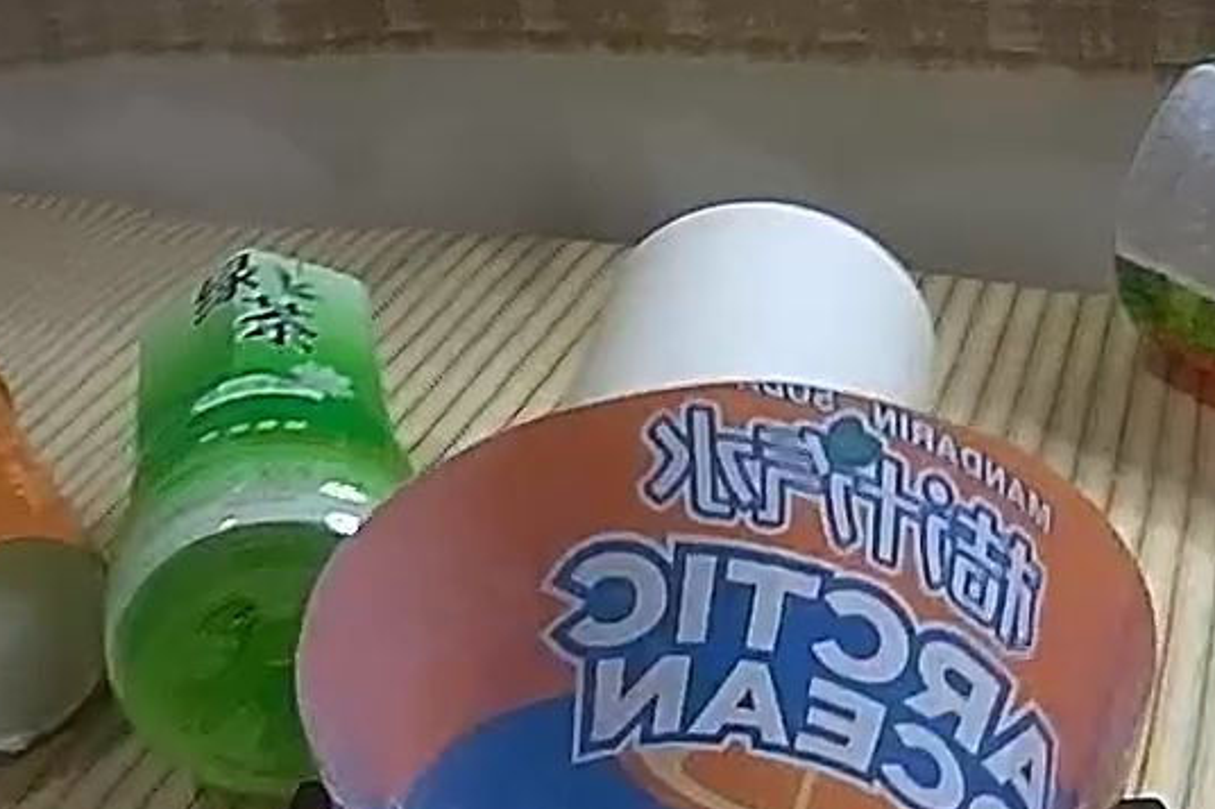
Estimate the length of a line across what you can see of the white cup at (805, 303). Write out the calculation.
Actual size ≈ 6.5 cm
Edges: (605, 301), (927, 305)
Size in the image = sqrt((927 - 605)^2 + (305 - 301)^2) = 322 px
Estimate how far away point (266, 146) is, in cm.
48.1
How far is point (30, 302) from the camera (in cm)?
44.2
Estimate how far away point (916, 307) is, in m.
0.288
